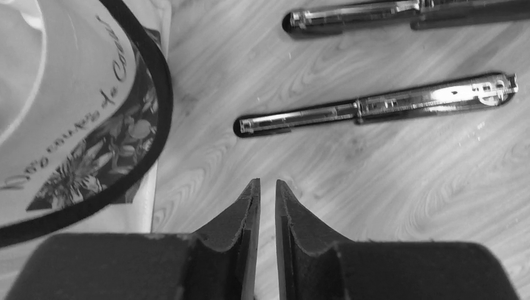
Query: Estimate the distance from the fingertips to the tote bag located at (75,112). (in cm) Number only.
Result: 15.6
